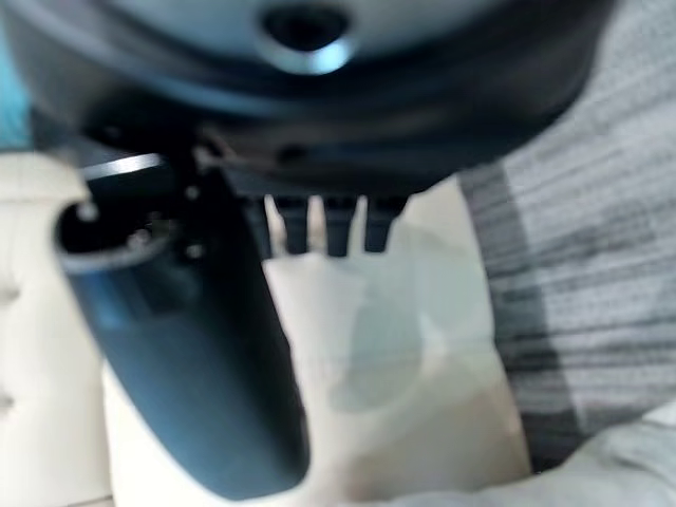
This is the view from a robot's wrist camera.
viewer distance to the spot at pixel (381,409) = 21.3 cm.
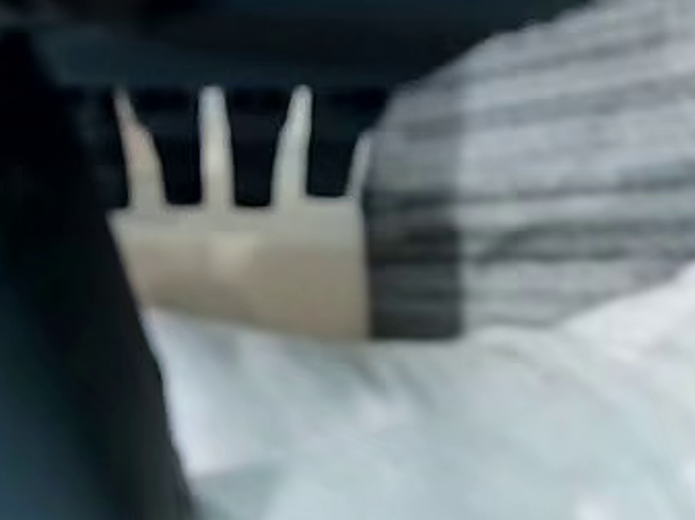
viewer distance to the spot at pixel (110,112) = 12.3 cm.
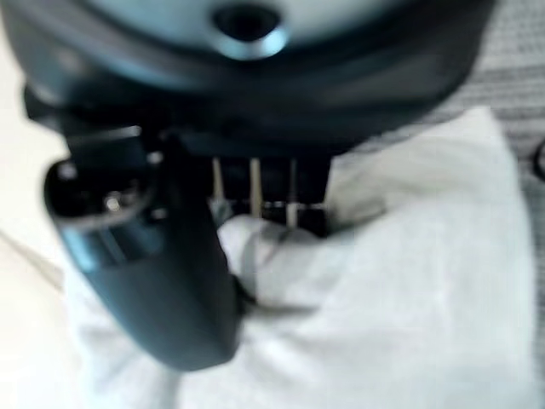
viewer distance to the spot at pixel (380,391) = 13.1 cm.
